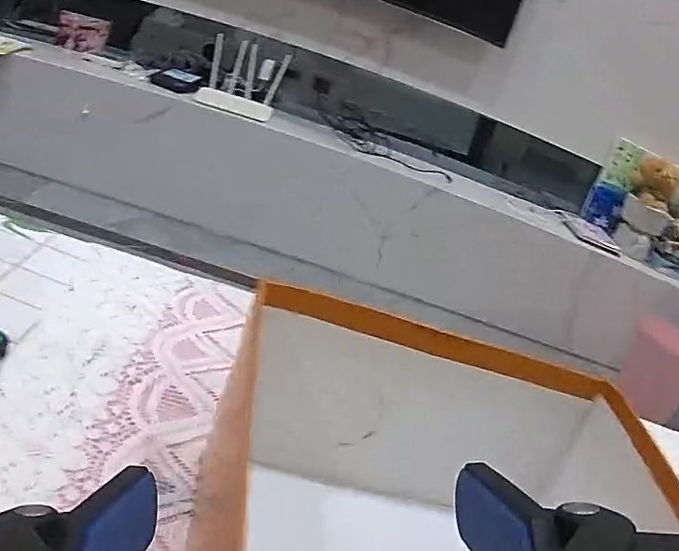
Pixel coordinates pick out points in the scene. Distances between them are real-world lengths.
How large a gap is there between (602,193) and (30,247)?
1689 millimetres

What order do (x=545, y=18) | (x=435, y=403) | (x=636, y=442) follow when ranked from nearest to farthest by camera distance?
(x=636, y=442)
(x=435, y=403)
(x=545, y=18)

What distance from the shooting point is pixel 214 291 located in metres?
0.547

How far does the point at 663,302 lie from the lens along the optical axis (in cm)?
175.9

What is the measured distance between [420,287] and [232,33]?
80.8 cm

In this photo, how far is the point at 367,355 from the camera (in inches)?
14.14

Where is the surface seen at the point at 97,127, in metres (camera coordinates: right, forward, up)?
(-0.579, 1.598, 0.363)

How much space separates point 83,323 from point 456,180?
1.421 meters

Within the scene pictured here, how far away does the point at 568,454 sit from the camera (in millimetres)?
382

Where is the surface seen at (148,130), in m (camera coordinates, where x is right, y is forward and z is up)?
(-0.449, 1.603, 0.350)

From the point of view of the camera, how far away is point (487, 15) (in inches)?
64.11

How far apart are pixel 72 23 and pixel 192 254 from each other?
776 mm

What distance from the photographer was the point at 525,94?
1.802 m

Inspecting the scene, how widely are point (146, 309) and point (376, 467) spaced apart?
20.7cm

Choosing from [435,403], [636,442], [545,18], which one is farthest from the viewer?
[545,18]

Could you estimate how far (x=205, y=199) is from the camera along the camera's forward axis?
65.66 inches

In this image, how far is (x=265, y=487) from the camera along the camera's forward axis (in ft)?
1.188

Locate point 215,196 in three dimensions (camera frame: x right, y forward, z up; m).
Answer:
(-0.296, 1.665, 0.192)

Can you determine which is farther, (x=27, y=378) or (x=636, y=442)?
(x=27, y=378)

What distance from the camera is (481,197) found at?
173.0 cm

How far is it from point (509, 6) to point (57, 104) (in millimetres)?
1131

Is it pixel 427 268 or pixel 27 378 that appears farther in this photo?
pixel 427 268

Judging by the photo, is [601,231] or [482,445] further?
[601,231]
